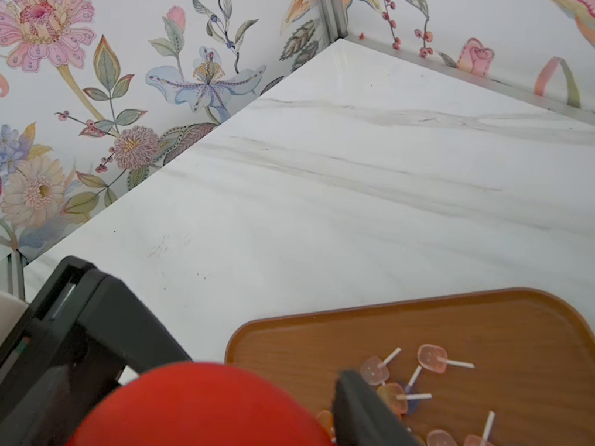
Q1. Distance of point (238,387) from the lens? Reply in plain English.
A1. The distance from the camera to point (238,387) is 8.7 centimetres.

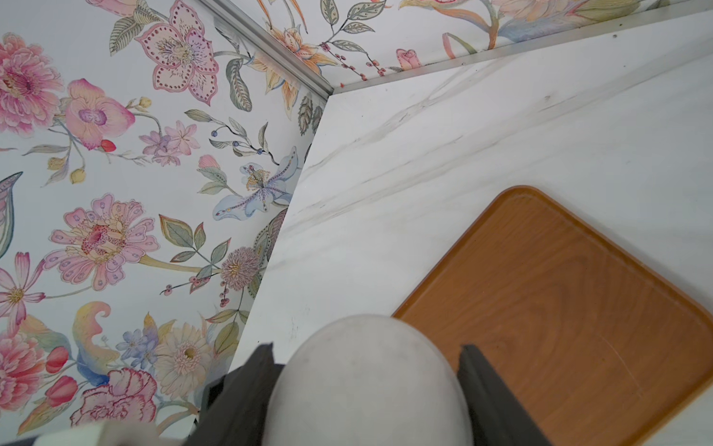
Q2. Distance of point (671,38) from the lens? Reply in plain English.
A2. The distance from the camera to point (671,38) is 31.2 centimetres.

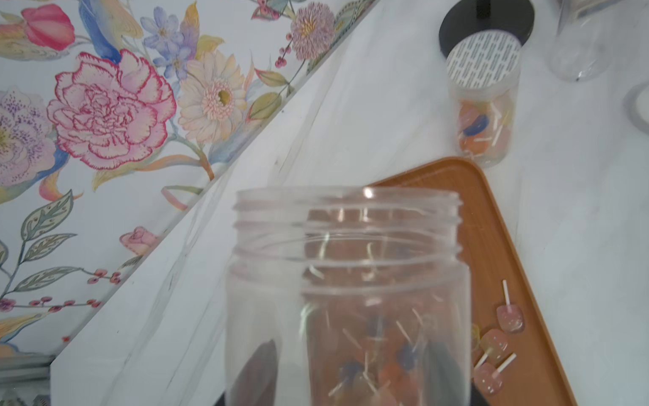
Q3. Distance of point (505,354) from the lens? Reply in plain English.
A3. The distance from the camera to point (505,354) is 23.2 centimetres.

